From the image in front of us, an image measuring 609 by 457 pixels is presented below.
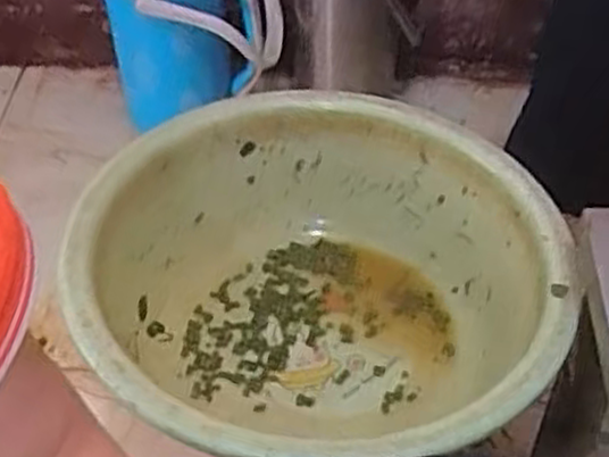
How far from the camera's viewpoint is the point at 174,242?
0.809 m

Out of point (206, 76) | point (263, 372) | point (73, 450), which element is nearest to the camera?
point (73, 450)

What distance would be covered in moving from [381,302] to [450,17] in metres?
0.836

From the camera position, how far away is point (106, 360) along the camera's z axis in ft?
1.955

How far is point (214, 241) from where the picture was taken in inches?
33.36

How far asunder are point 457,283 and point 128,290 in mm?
304

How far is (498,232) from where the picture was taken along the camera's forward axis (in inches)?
30.53

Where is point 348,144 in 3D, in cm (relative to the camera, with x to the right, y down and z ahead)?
(4.3, -8.0, 84.6)

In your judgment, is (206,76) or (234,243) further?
(206,76)

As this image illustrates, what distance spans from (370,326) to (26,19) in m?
1.075

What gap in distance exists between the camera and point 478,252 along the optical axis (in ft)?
2.629

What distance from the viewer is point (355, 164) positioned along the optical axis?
851 millimetres

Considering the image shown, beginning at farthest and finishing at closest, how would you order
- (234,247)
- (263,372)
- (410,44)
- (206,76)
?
(410,44)
(206,76)
(234,247)
(263,372)

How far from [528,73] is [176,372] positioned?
3.191 ft

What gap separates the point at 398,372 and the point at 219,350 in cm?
16.1

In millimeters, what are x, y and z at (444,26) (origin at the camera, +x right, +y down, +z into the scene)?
(246, -351, 1547)

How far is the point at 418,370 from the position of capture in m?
0.774

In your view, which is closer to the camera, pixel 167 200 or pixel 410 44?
pixel 167 200

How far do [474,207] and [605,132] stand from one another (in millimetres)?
824

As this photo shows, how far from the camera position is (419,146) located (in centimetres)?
82.7

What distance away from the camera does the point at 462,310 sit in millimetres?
813

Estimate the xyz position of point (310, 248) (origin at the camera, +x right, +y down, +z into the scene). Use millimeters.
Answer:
(7, 21, 886)

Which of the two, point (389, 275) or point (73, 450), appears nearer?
point (73, 450)
